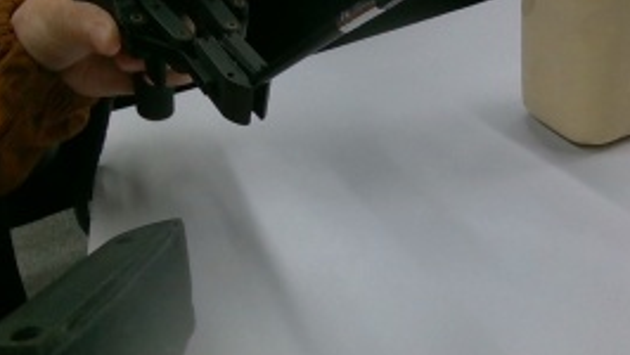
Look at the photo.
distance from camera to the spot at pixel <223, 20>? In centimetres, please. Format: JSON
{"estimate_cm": 27.2}

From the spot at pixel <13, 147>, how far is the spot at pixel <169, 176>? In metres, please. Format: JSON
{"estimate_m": 0.106}

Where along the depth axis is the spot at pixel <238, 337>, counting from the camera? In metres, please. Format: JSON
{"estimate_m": 0.261}

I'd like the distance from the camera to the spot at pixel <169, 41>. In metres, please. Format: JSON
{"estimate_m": 0.255}

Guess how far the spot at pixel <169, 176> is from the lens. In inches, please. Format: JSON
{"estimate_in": 16.5}

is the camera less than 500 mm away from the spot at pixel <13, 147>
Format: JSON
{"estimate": true}

